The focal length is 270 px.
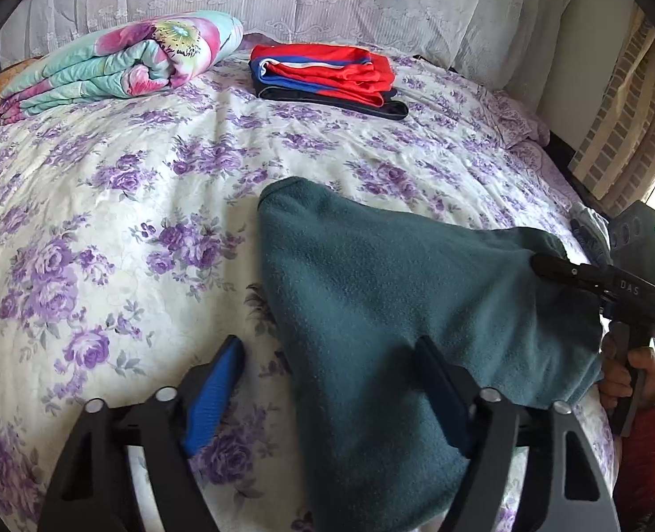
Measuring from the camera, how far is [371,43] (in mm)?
518

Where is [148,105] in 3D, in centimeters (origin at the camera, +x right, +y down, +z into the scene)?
(-19.3, -17.6, 21.0)

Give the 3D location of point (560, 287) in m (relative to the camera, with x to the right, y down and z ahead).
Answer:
(0.179, 0.015, 0.151)

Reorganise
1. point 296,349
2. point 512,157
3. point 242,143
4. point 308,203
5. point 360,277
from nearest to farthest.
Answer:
point 296,349 → point 360,277 → point 308,203 → point 242,143 → point 512,157

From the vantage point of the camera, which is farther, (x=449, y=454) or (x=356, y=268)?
(x=356, y=268)

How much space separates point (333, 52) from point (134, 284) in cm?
48.1

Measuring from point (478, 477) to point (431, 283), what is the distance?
99mm

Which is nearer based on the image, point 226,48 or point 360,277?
point 360,277

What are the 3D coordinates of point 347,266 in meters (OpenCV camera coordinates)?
(0.009, 0.000, 0.126)

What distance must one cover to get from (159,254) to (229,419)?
0.089 metres

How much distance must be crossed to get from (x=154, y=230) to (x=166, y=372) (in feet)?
0.269

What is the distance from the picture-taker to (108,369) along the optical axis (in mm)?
75

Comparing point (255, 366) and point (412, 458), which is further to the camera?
point (255, 366)

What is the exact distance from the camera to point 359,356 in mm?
101

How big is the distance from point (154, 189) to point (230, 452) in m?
0.156

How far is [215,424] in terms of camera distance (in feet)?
0.240

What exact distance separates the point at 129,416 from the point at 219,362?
0.040 m

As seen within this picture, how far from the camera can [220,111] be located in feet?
0.820

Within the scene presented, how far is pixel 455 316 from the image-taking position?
12.0cm

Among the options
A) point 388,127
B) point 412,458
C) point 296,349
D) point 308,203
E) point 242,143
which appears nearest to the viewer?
point 412,458

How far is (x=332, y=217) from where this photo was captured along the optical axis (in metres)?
0.151

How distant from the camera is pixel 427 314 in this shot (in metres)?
0.119

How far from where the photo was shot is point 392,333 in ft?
0.366
